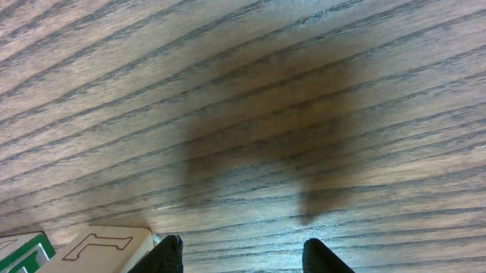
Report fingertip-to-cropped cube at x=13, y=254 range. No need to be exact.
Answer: Around 4 inches
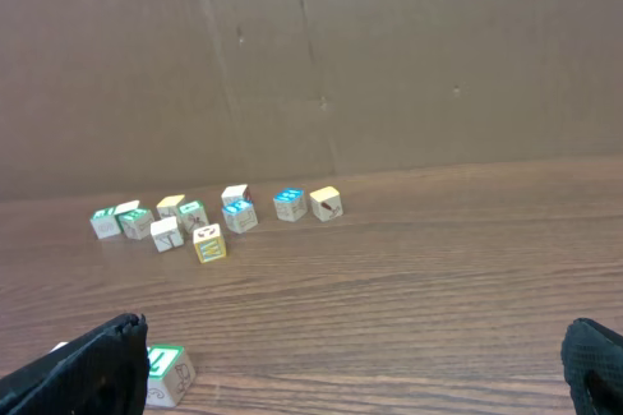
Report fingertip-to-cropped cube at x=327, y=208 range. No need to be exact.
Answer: Around 17 inches
